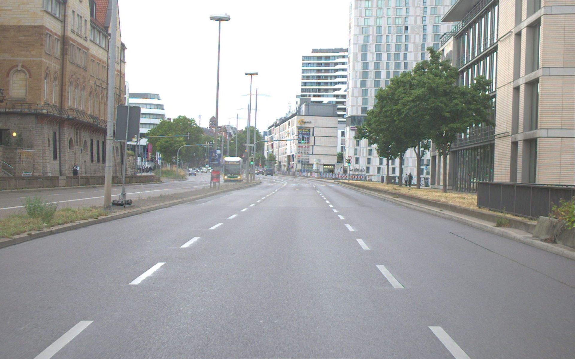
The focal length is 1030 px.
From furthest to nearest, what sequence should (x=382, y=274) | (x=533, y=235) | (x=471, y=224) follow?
(x=471, y=224), (x=533, y=235), (x=382, y=274)

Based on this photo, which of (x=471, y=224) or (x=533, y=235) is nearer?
(x=533, y=235)

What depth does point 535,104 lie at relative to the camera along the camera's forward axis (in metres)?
66.0

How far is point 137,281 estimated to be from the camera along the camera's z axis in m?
13.1

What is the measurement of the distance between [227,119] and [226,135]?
114cm

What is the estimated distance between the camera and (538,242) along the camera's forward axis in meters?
20.0

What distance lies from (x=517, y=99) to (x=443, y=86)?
10661 millimetres

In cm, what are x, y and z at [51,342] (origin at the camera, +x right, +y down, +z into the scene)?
(-195, 138, 856)

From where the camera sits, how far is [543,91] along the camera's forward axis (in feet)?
217

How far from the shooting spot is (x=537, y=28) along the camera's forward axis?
66.0 m

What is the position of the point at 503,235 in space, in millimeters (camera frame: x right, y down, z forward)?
(4955, 1346, 23372)

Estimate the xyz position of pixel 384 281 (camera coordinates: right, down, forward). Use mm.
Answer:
(1320, 1395, 13668)

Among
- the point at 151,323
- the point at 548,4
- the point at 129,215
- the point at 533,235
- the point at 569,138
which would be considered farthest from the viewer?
the point at 548,4

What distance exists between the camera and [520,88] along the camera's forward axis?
70491 millimetres

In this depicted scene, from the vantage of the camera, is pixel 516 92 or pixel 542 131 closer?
pixel 542 131

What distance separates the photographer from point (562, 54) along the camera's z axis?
61021 mm

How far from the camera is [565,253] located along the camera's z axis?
58.4 feet

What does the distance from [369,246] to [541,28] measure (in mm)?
49985

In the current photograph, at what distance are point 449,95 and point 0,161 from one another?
3008 cm

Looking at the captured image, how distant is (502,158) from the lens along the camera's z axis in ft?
258

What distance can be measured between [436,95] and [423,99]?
0.87 metres

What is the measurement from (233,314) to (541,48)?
194 ft

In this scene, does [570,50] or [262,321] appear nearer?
[262,321]
